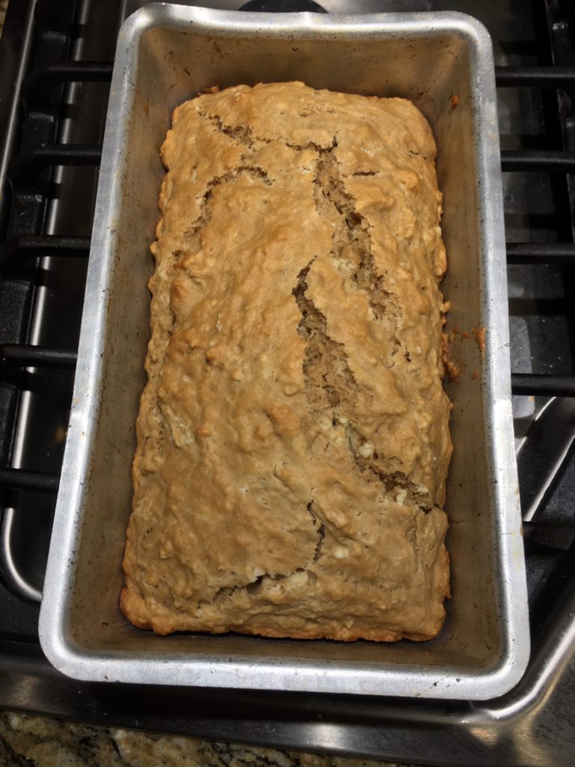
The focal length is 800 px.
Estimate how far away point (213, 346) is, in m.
0.289
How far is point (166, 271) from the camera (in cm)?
31.5
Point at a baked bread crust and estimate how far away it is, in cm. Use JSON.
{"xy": [293, 374], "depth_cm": 28.0}
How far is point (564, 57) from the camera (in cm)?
35.6
